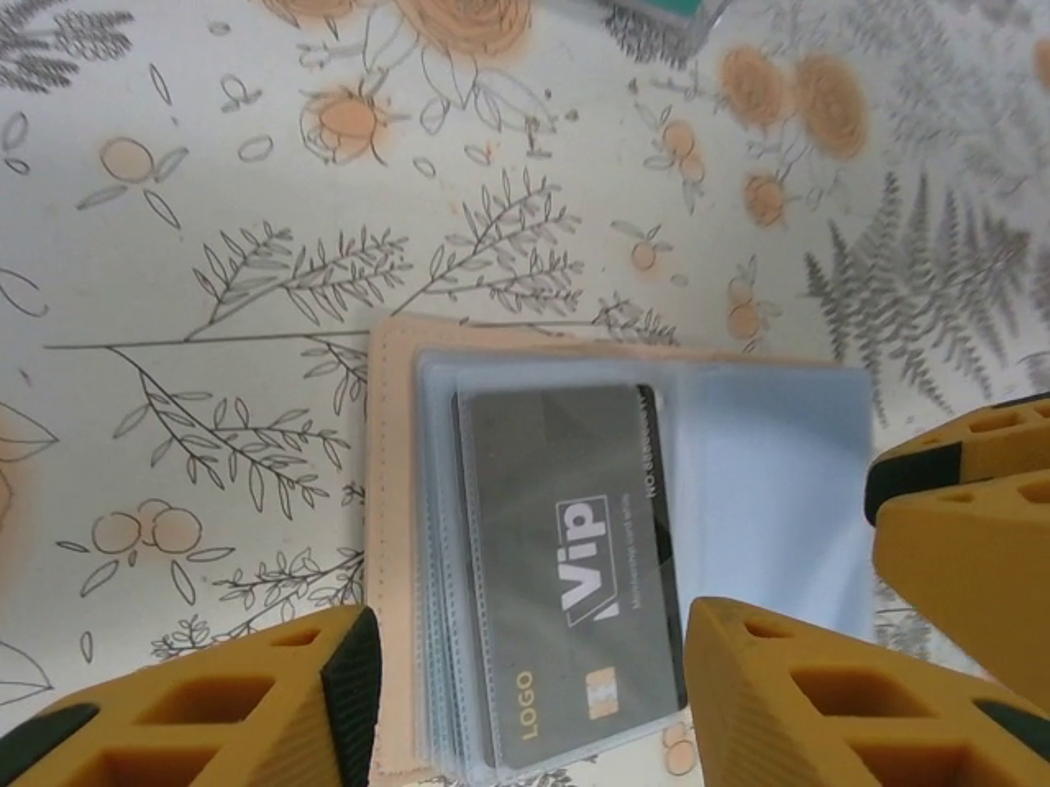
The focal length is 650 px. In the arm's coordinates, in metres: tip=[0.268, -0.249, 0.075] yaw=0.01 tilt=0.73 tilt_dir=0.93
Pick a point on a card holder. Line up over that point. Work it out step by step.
Card holder: pixel (392, 492)
Where the gripper would land: (400, 575)
Offset right in the picture: about -0.002 m
Offset up in the picture: about 0.019 m
Picture right, in the arm's axes = (cos(yaw), sin(yaw)) = (cos(0.01), sin(0.01)) = (1.000, 0.010)
Picture up, in the arm's axes = (-sin(yaw), cos(yaw)) = (-0.010, 1.000)
Move = offset right * picture right + offset up * picture up = -0.002 * (1.000, 0.010) + 0.019 * (-0.010, 1.000) = (-0.002, 0.019) m
New position = tip + move = (0.268, -0.249) + (-0.002, 0.019) = (0.266, -0.230) m
Distance to move = sqrt((-0.002)^2 + 0.019^2) = 0.019 m
Lined up before moving (within 0.02 m)? 0.019 < 0.02, so yes
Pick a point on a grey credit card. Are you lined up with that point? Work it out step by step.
Grey credit card: pixel (558, 576)
Where the gripper would land: (400, 575)
Offset right in the picture: about 0.037 m
Offset up in the picture: about -0.002 m
Picture right, in the arm's axes = (cos(yaw), sin(yaw)) = (cos(0.01), sin(0.01)) = (1.000, 0.010)
Picture up, in the arm's axes = (-sin(yaw), cos(yaw)) = (-0.010, 1.000)
Move = offset right * picture right + offset up * picture up = 0.037 * (1.000, 0.010) + (-0.002) * (-0.010, 1.000) = (0.037, -0.002) m
New position = tip + move = (0.268, -0.249) + (0.037, -0.002) = (0.305, -0.251) m
Distance to move = sqrt(0.037^2 + (-0.002)^2) = 0.037 m
Lined up (within 0.02 m)? 0.037 >= 0.02, so no
